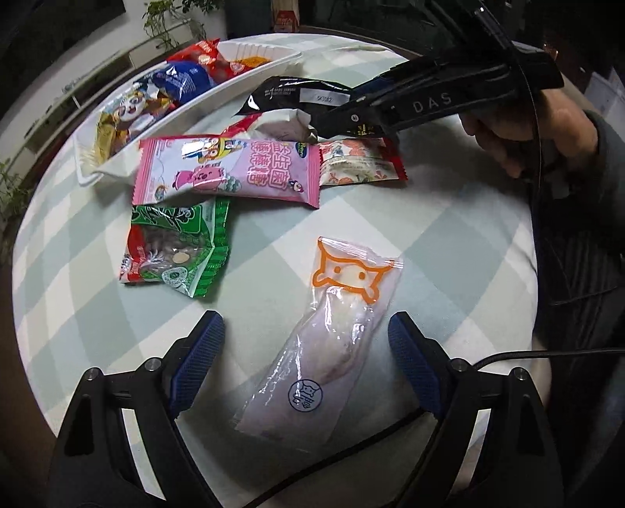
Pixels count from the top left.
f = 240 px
**How far would I have to move to get from point (297, 208) to point (352, 299) in a straight line, in m? Just the number.**
0.066

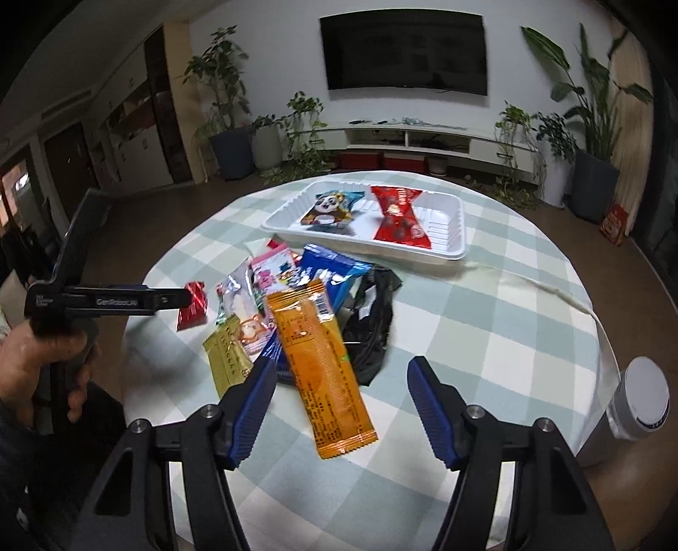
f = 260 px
**How far would I have to move to get from point (468, 174) to point (149, 379) in a straight line, in m? Just the number.**
2.256

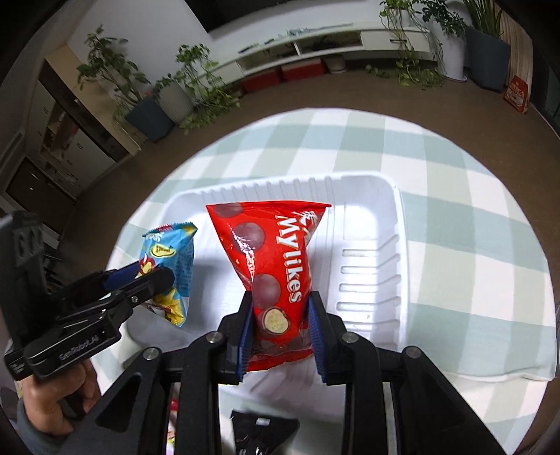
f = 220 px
**How far would I have to move to get from point (434, 250) to point (401, 226) in a straight line, in m? Just the number.**
0.044

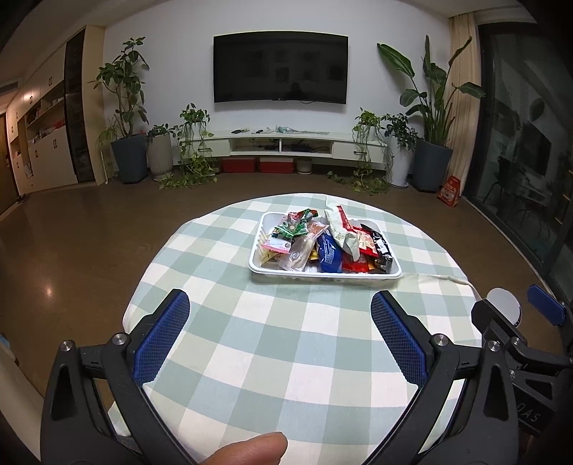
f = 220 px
**How far would I have to move to get from point (435, 96) to point (271, 89) in a straight line, in m? Just the number.**
1.693

